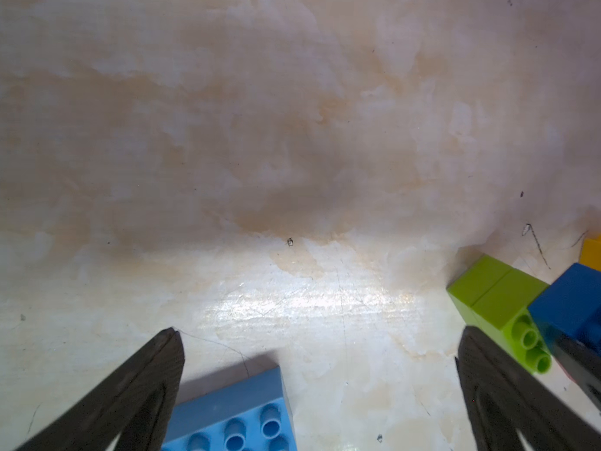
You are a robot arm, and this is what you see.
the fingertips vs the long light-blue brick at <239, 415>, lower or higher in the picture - Higher.
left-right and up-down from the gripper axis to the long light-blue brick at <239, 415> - Left 34mm / down 58mm.
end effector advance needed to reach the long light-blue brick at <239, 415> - 10mm.
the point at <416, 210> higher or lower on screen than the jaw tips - Higher.
